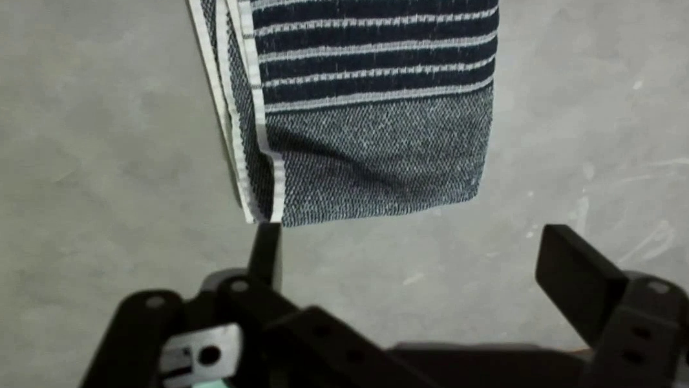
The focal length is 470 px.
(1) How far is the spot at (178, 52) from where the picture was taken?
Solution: 36 centimetres.
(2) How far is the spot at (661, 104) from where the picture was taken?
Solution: 44 centimetres.
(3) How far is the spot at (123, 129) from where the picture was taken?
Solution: 38 centimetres.
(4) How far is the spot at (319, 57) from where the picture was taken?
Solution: 34 centimetres.
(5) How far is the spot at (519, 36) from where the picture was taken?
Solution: 39 centimetres.
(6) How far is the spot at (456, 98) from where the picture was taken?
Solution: 37 centimetres.
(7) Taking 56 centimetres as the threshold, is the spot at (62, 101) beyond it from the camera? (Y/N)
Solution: N.
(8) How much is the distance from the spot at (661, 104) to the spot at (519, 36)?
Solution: 16 centimetres.
